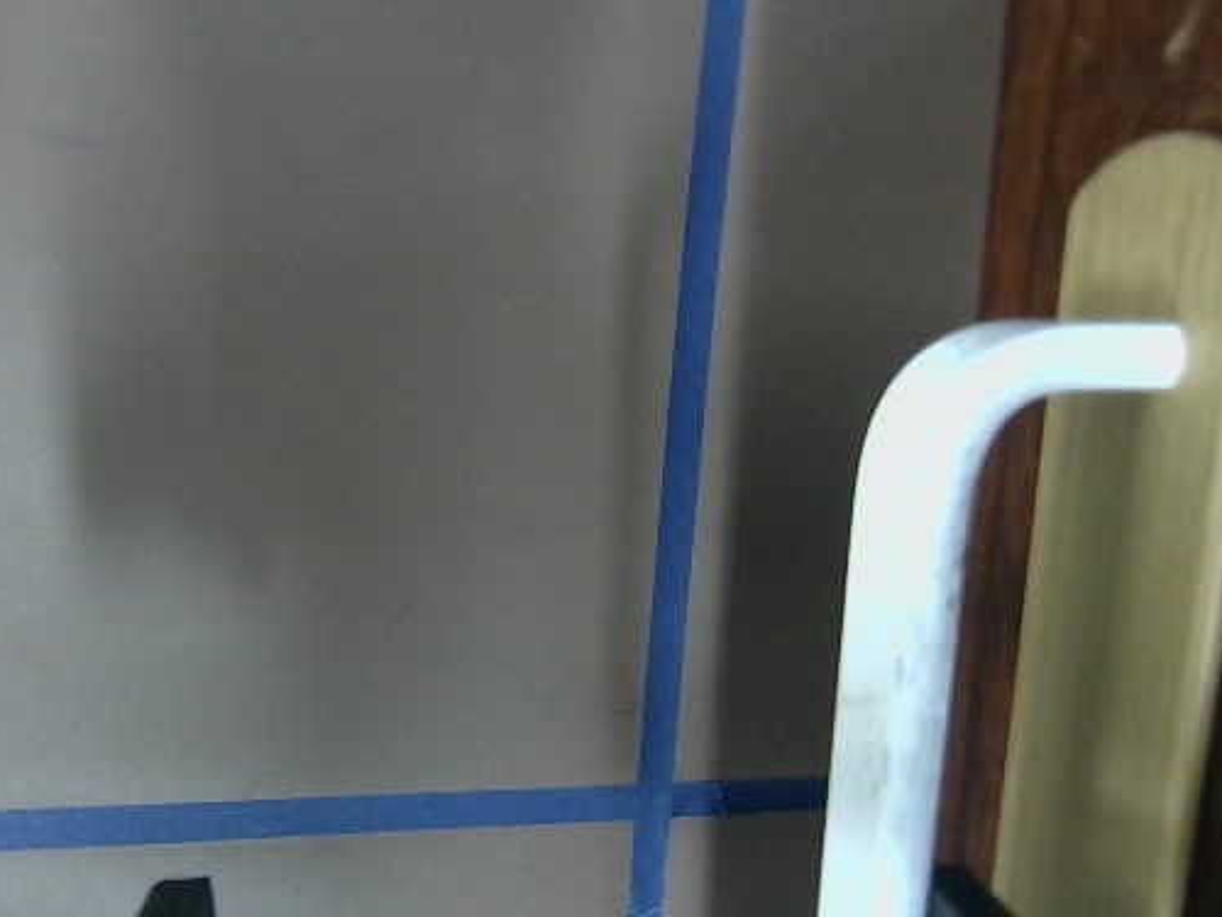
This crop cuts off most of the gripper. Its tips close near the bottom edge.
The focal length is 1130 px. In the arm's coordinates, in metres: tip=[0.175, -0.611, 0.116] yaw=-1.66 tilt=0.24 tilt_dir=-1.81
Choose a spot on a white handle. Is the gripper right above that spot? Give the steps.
White handle: at (937, 419)
Where the gripper would land: (400, 657)
Gap right in the picture: about 0.039 m
Gap up in the picture: about 0.069 m
Picture right, in the arm's axes = (cos(yaw), sin(yaw)) = (cos(-1.66), sin(-1.66)) = (-0.089, -0.996)
Picture up, in the arm's axes = (-sin(yaw), cos(yaw)) = (0.996, -0.089)
Move = gap right * picture right + gap up * picture up = 0.039 * (-0.089, -0.996) + 0.069 * (0.996, -0.089) = (0.065, -0.045) m
Goal = tip + move = (0.175, -0.611) + (0.065, -0.045) = (0.240, -0.656) m
Distance to move = sqrt(0.065^2 + (-0.045)^2) = 0.079 m
Lined up (within 0.02 m)? 0.079 >= 0.02, so no
